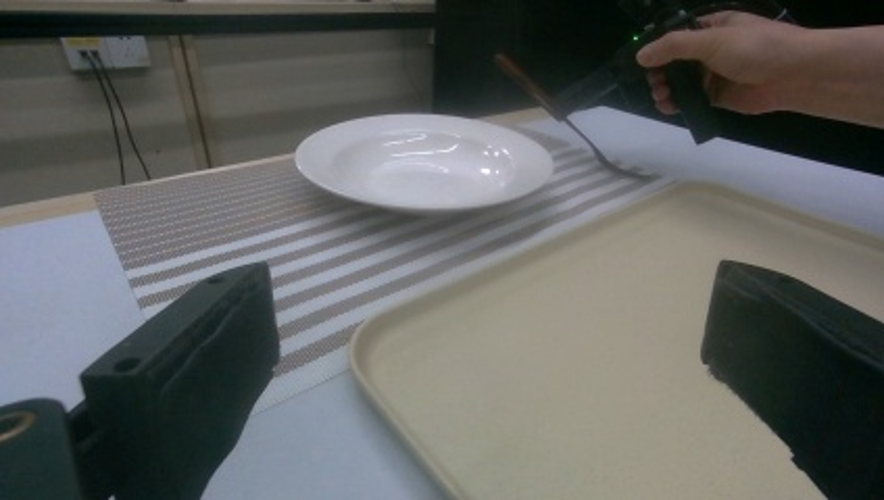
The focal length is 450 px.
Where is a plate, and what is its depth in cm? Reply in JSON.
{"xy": [422, 161], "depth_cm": 43.7}
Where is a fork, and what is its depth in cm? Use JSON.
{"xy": [582, 134], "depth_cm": 53.0}
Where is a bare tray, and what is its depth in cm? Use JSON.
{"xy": [582, 344], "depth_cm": 23.9}
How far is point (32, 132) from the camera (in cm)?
106.8
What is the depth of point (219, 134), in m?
1.395
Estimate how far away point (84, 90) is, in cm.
111.4
